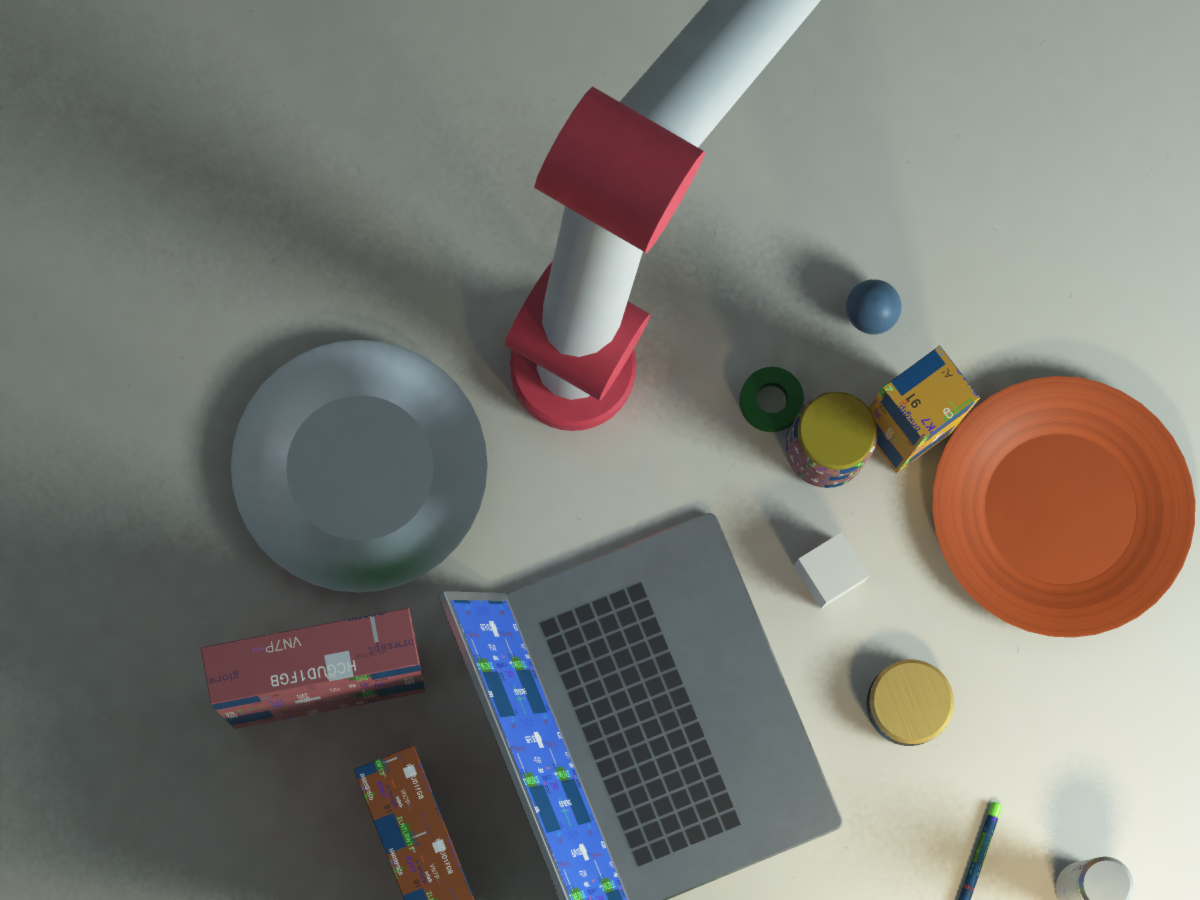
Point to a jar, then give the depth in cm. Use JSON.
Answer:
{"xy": [831, 439], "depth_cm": 311.0}

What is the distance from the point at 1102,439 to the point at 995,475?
0.12 m

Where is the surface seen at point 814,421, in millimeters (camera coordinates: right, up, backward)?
(212, 28, -3113)

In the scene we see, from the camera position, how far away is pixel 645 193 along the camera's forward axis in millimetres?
2538

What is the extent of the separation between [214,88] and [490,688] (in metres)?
0.73

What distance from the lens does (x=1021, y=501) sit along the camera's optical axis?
321.4 cm

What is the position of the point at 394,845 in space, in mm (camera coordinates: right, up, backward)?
(-193, -371, -2946)

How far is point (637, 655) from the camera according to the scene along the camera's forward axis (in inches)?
124.61

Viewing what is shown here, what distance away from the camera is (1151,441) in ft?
10.55

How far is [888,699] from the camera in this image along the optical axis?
10.315 feet

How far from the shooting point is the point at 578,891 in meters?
2.97

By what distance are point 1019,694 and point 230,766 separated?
79.8cm

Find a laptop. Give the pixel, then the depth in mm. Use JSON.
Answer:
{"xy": [644, 718], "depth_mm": 3155}

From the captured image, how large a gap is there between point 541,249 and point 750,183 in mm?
229

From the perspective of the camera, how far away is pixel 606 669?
3162 mm

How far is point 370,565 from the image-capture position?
3.17 meters
